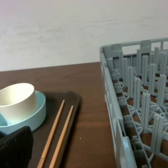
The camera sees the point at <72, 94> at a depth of 0.44 metres.
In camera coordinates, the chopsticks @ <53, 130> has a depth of 0.33 metres.
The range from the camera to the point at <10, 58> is 0.66 metres.
